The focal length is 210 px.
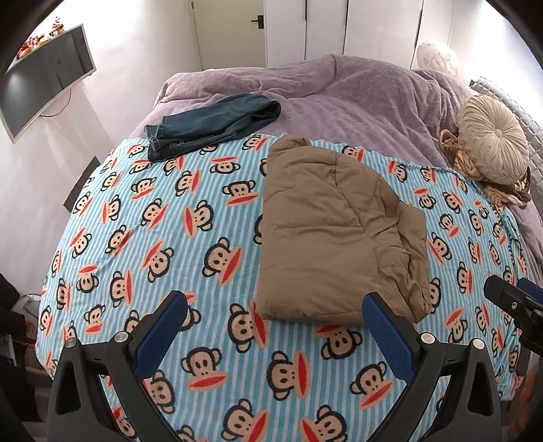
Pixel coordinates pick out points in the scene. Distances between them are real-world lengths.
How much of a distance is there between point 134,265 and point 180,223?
13.8cm

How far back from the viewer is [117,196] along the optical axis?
45.0cm

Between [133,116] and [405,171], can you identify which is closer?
[405,171]

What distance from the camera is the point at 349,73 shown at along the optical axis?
28.07 inches

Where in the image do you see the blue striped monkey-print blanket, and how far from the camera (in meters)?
(163,238), 0.396 meters

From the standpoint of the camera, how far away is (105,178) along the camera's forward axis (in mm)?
476

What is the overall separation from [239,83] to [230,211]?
2.225ft

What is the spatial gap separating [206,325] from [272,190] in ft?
0.855

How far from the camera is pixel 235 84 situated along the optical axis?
735mm

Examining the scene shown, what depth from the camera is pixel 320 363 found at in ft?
0.920

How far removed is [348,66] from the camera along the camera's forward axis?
709 mm

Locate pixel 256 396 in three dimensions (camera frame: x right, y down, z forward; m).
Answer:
(-0.026, 0.259, 0.251)

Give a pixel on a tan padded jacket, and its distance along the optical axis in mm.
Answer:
(326, 231), 302 mm

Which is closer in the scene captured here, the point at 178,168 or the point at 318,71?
the point at 178,168

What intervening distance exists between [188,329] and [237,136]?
1.735 feet

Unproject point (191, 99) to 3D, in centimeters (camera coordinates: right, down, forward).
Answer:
(-35.8, -58.1, 73.4)

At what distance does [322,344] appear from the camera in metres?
0.297

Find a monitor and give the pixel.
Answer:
(44, 78)

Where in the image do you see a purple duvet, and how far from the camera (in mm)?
(339,95), 756 mm

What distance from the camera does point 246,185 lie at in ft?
1.547

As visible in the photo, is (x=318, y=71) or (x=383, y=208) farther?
(x=318, y=71)

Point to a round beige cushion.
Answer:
(492, 139)
